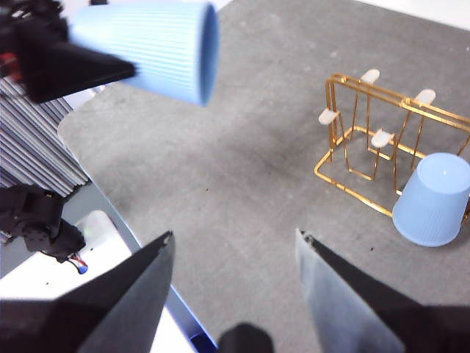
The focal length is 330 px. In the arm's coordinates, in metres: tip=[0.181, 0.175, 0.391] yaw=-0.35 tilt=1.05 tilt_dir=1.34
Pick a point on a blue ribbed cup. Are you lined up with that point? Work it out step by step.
Blue ribbed cup: pixel (429, 207)
Where the gripper would land, going straight down: below the image
Offset right in the image ≈ 0.171 m
Offset up in the image ≈ 0.155 m
Image right, in the arm's axes = (cos(yaw), sin(yaw)) = (cos(-0.35), sin(-0.35)) = (0.939, -0.343)
Image up, in the arm's axes = (-sin(yaw), cos(yaw)) = (0.343, 0.939)
Move = offset right · image right + offset up · image up = 0.171 · (0.939, -0.343) + 0.155 · (0.343, 0.939) = (0.214, 0.087) m
Goal = tip + move = (0.181, 0.175) + (0.214, 0.087) = (0.395, 0.262) m
Length of the move = √(0.214² + 0.087²) = 0.231 m
Lined up (within 0.02 m)? 0.231 ≥ 0.02, so no
